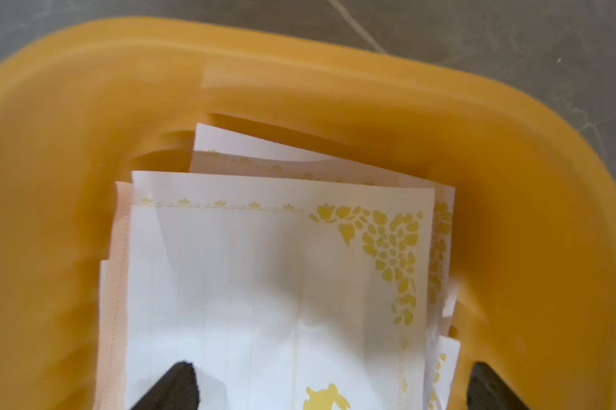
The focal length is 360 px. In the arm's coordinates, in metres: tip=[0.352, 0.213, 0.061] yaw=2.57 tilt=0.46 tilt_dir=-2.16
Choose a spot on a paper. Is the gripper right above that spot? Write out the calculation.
Paper: at (278, 285)
Spot straight below the gripper: (325, 346)
Error right in the picture ≈ -0.016 m
Error up in the picture ≈ 0.019 m
Picture right, in the arm's axes = (cos(yaw), sin(yaw)) = (cos(2.57), sin(2.57)) = (-0.841, 0.541)
Picture up, in the arm's axes = (-sin(yaw), cos(yaw)) = (-0.541, -0.841)
Move = error right × picture right + error up × picture up = -0.016 × (-0.841, 0.541) + 0.019 × (-0.541, -0.841) = (0.003, -0.025) m
Goal = tip + move = (0.352, 0.213) + (0.003, -0.025) = (0.355, 0.188) m
Length of the move = √(0.003² + (-0.025)²) = 0.025 m
Lined up (within 0.02 m)? 0.025 ≥ 0.02, so no
